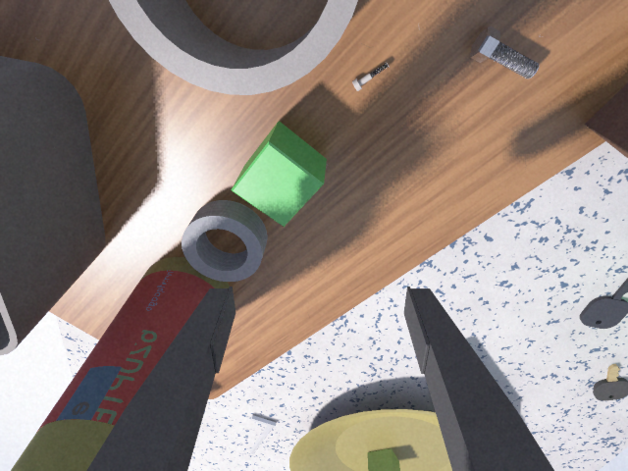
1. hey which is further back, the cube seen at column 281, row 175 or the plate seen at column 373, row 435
the plate
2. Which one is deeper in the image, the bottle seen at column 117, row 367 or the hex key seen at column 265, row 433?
the hex key
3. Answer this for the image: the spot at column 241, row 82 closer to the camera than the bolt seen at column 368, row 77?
yes
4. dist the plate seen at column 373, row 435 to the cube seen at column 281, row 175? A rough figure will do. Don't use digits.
twenty-nine centimetres
